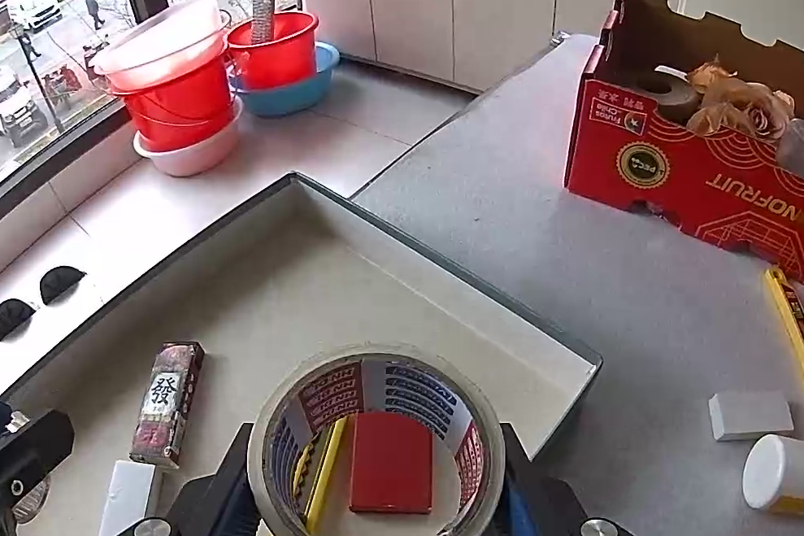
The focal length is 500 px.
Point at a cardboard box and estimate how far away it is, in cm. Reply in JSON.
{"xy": [754, 181], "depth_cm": 22.9}
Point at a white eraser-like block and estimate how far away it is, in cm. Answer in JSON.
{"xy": [750, 415], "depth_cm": 19.7}
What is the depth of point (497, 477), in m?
0.091
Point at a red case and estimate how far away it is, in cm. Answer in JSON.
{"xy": [393, 462], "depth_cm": 20.1}
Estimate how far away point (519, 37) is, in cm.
108.6
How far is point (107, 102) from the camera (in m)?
1.293
